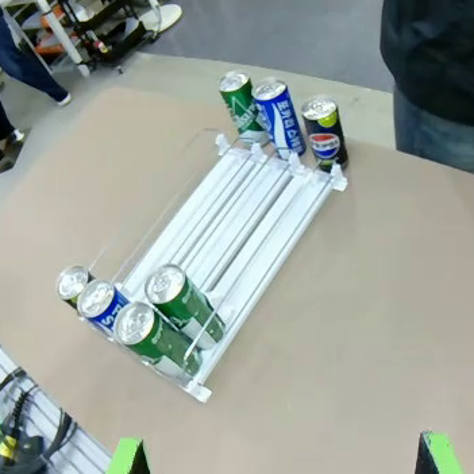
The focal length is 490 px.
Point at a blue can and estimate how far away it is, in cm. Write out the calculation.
Pixel: (99, 305)
Opposite edges: (91, 321), (113, 285)
Span in the image = √((113 − 91)² + (321 − 285)²) = 42 px
Real span ≈ 4.9 cm
Depth = focal length × real span / span in the image = 490 × 4.9 / 42 = 57.2 cm
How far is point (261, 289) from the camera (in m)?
0.658
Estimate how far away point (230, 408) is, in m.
0.593
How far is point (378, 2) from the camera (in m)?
2.507
